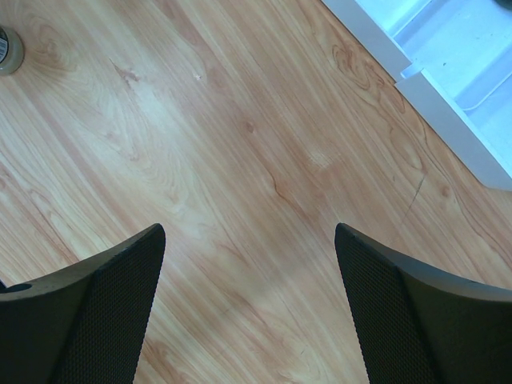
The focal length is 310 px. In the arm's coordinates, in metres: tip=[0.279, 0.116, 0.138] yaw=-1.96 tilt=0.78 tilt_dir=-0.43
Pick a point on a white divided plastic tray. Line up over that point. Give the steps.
White divided plastic tray: pixel (472, 48)
Where the gripper would land: (246, 202)
Gap right in the image ≈ 0.190 m
Gap up in the image ≈ 0.130 m
Image right, in the arm's axes = (cos(yaw), sin(yaw)) = (cos(-1.96), sin(-1.96)) = (-0.379, -0.925)
Image up, in the arm's axes = (-sin(yaw), cos(yaw)) = (0.925, -0.379)
Move = gap right × image right + gap up × image up = 0.190 × (-0.379, -0.925) + 0.130 × (0.925, -0.379) = (0.048, -0.225) m
New position = tip + move = (0.279, 0.116) + (0.048, -0.225) = (0.327, -0.109) m
Distance to move = √(0.048² + (-0.225)²) = 0.230 m
Lined up before moving (within 0.02 m)? 0.230 ≥ 0.02, so no
